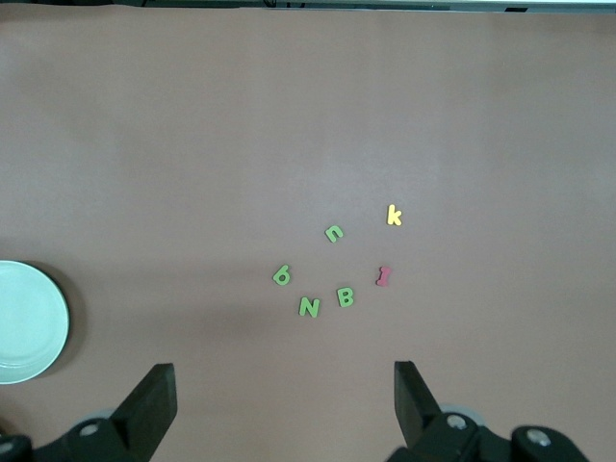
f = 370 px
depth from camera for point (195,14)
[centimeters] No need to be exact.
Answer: 61 cm
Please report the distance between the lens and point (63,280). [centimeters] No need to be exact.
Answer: 61 cm
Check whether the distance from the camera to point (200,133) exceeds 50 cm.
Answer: yes
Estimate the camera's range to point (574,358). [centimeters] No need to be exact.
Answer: 65 cm
